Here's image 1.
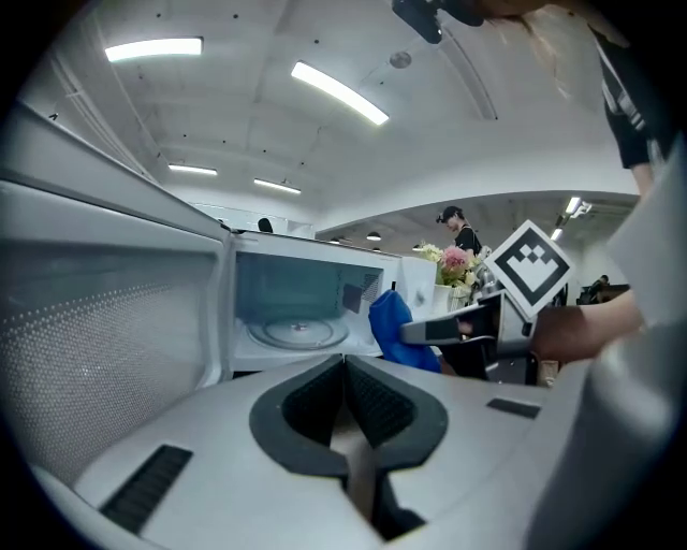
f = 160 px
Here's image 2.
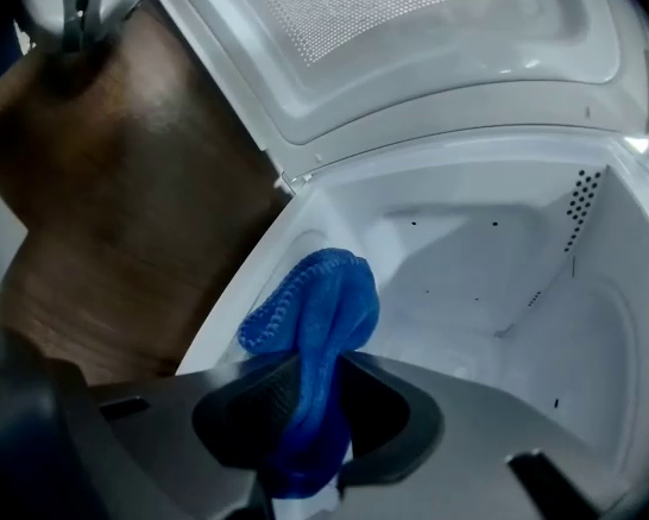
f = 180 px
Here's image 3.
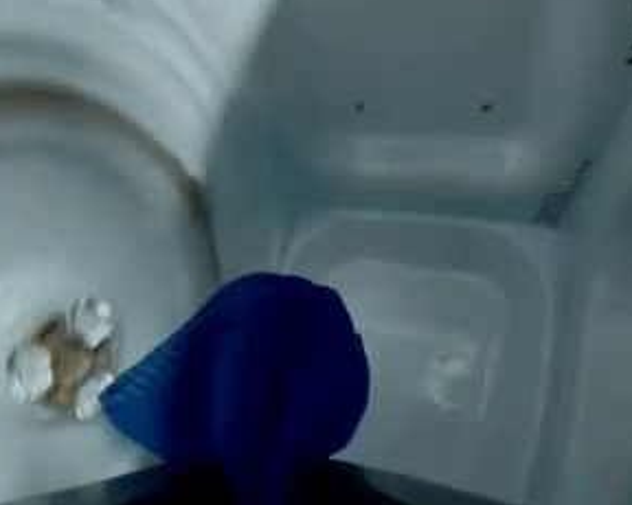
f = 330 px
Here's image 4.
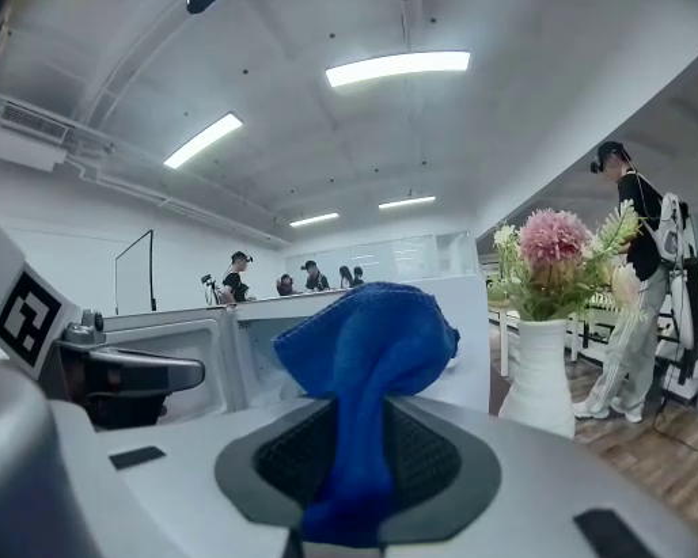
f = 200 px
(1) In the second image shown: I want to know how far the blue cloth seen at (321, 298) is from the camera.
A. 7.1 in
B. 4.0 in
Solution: B. 4.0 in
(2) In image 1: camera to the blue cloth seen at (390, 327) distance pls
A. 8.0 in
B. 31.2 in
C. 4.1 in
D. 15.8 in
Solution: A. 8.0 in
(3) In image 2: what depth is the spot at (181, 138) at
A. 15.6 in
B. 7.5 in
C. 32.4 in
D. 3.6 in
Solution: D. 3.6 in
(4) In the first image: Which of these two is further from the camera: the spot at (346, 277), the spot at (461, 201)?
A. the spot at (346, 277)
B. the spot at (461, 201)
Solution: B. the spot at (461, 201)
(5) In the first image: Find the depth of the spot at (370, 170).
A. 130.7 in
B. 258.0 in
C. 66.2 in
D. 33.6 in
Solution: A. 130.7 in
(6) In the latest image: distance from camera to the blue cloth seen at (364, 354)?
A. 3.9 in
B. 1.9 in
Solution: A. 3.9 in
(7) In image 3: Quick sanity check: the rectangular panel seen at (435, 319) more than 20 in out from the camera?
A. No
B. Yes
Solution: A. No
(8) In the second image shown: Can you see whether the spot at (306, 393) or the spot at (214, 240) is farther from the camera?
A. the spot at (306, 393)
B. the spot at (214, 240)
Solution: B. the spot at (214, 240)
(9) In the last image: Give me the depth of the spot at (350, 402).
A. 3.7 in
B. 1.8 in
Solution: A. 3.7 in
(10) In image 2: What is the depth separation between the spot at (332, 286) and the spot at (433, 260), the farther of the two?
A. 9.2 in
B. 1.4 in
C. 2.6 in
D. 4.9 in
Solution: C. 2.6 in
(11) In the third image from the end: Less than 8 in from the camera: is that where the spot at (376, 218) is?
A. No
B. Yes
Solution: B. Yes
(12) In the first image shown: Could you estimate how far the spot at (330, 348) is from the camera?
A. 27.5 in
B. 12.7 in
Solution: B. 12.7 in
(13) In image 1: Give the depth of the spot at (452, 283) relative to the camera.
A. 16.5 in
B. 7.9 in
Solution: A. 16.5 in
